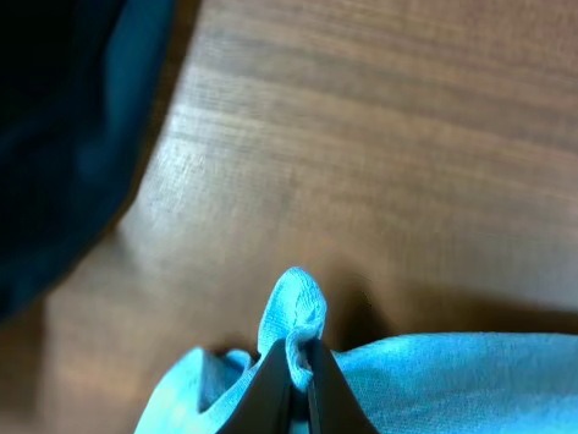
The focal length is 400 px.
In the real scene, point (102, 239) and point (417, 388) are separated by 12.4 centimetres, point to point.
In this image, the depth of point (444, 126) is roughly 14.1 centimetres.
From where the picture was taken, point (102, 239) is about 14.9 centimetres away.
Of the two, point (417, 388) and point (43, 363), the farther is point (43, 363).
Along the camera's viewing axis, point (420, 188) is 14.2 centimetres out.
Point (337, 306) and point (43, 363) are 11.3 centimetres apart.
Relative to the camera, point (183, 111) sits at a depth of 14.6 centimetres.
